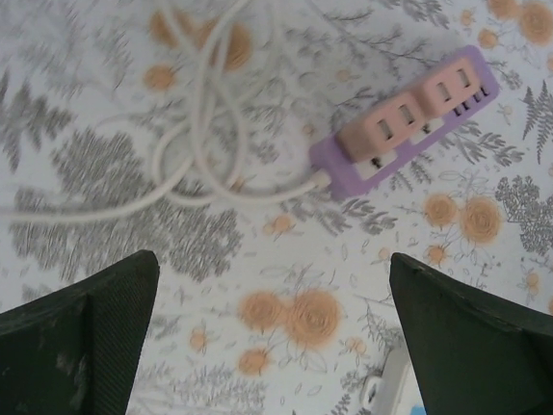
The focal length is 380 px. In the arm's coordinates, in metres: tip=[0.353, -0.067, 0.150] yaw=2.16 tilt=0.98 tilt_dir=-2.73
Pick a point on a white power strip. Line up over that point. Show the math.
White power strip: at (393, 401)
Spot straight below the gripper: (227, 251)
Gap right in the image ≈ 0.123 m
Gap up in the image ≈ -0.111 m
Image right, in the arm's axes = (cos(yaw), sin(yaw)) = (cos(2.16), sin(2.16)) = (-0.556, 0.831)
Image up, in the arm's axes = (-sin(yaw), cos(yaw)) = (-0.831, -0.556)
Move = gap right · image right + gap up · image up = 0.123 · (-0.556, 0.831) + (-0.111) · (-0.831, -0.556) = (0.024, 0.164) m
Goal = tip + move = (0.353, -0.067) + (0.024, 0.164) = (0.377, 0.097) m
Length of the move = √(0.024² + 0.164²) = 0.166 m
Lined up before the move (within 0.02 m)? 0.166 ≥ 0.02, so no
